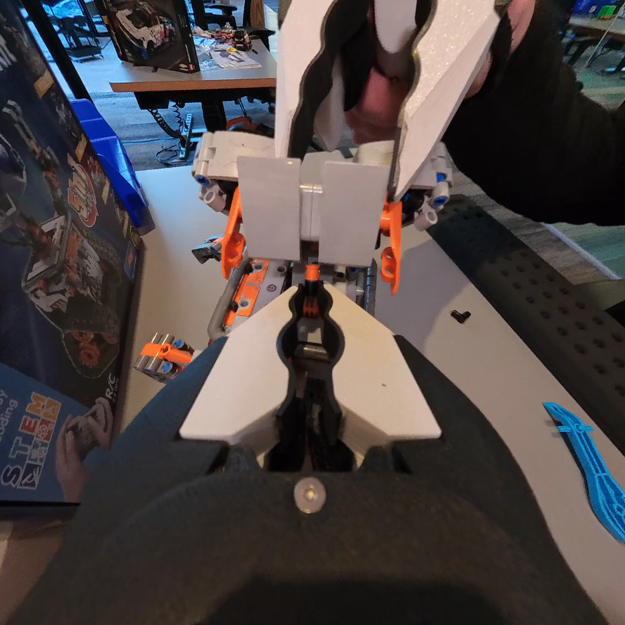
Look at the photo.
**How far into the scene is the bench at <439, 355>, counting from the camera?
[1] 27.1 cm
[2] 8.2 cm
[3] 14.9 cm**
1

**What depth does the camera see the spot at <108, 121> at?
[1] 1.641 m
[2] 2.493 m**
2

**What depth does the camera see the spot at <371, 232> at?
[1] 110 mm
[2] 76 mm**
1

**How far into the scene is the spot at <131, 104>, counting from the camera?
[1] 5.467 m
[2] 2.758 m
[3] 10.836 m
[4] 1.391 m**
2

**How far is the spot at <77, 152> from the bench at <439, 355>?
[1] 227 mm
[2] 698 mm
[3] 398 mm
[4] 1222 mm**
3

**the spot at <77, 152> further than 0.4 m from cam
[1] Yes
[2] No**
2

